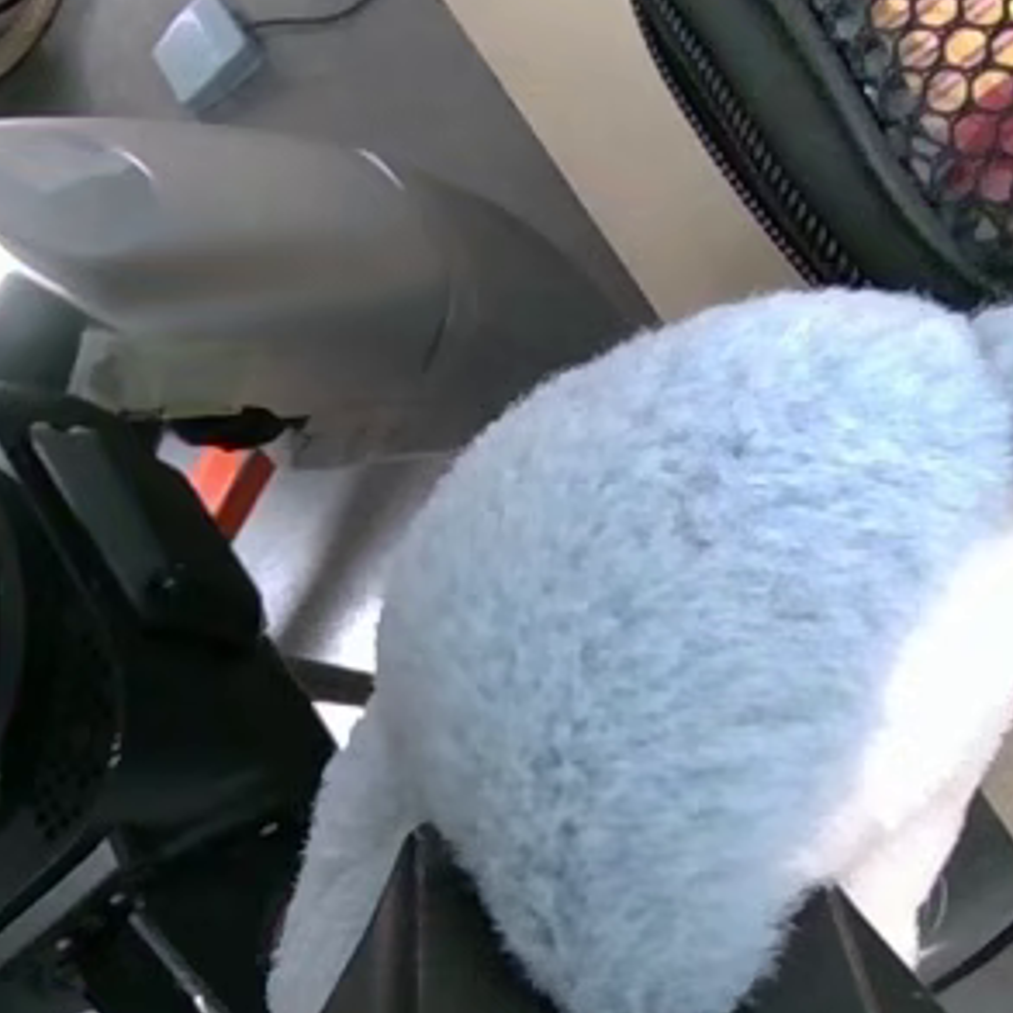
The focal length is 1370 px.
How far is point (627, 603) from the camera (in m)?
0.073
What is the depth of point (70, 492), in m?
0.272
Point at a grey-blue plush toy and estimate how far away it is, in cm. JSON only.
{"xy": [720, 610], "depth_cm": 7.2}
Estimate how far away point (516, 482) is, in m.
0.079
